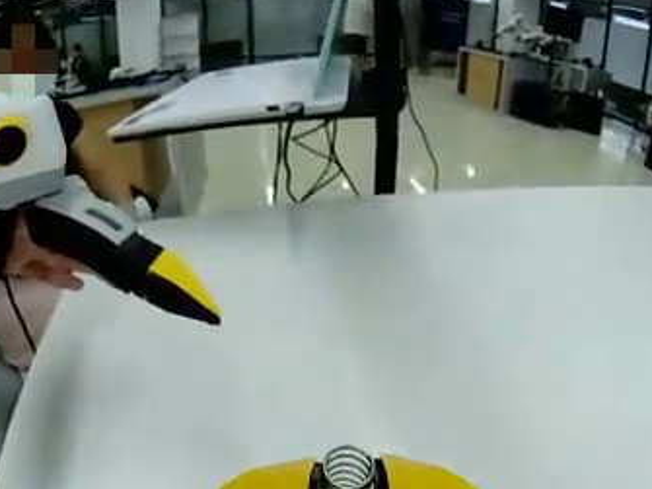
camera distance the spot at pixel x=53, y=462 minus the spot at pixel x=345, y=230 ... -26.5 centimetres
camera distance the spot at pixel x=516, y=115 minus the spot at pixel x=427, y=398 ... 388.3 centimetres
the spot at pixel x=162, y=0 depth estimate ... 452.3 centimetres
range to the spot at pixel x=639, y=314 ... 32.5 centimetres
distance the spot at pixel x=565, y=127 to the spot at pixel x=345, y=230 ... 472.8 centimetres
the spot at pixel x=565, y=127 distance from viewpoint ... 407.0 centimetres
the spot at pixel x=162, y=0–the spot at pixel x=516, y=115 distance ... 469.6 centimetres
